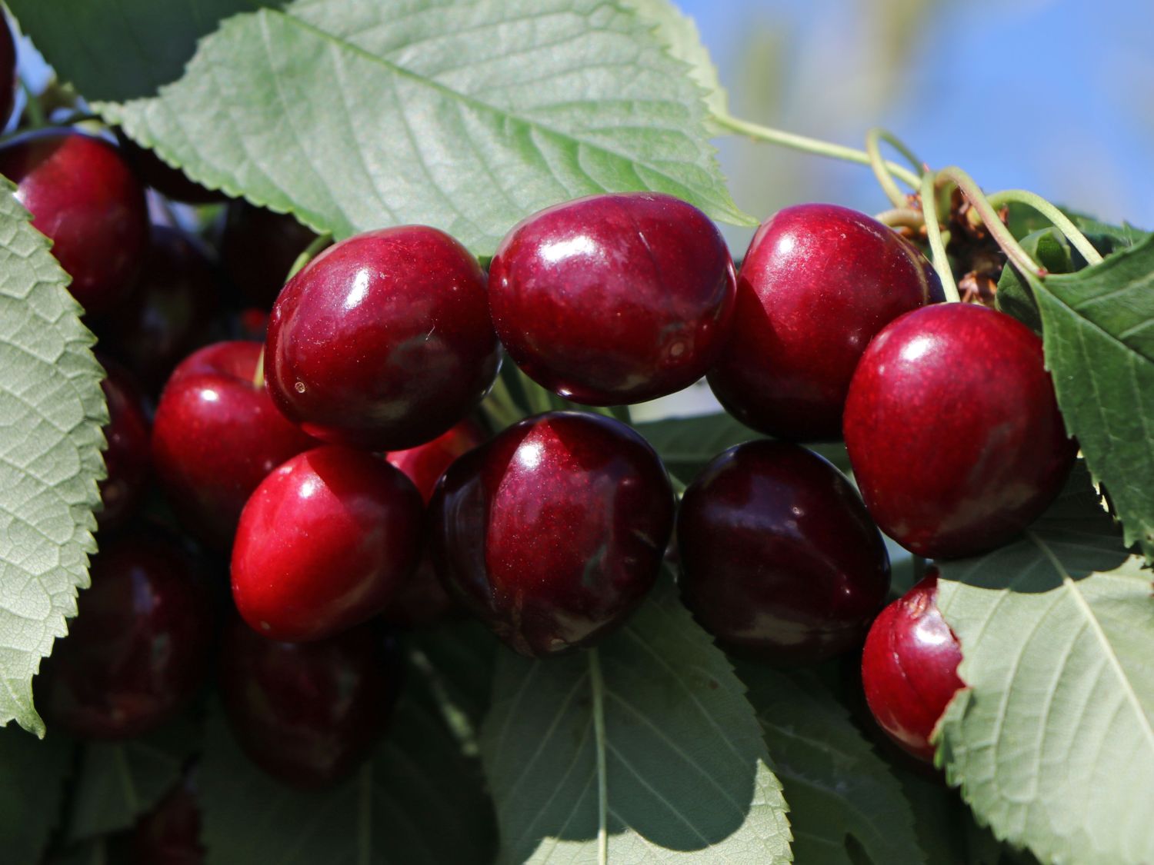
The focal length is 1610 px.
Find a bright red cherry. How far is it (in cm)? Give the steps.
Location: (955, 430)
Edges: (948, 304), (962, 555)
Size in pixels = √((962 - 948)² + (555 - 304)²) = 251 px
True size ≈ 2.2 cm
Distance = focal length · true size / size in pixels = 1610 · 2.2 / 251 = 14.1 cm
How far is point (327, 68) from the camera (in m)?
0.179
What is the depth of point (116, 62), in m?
0.181
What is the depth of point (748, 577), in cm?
15.6
